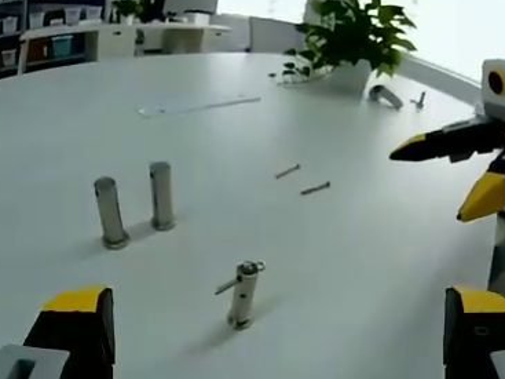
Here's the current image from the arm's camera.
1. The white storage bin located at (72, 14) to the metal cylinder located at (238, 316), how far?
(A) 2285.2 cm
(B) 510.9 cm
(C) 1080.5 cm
B
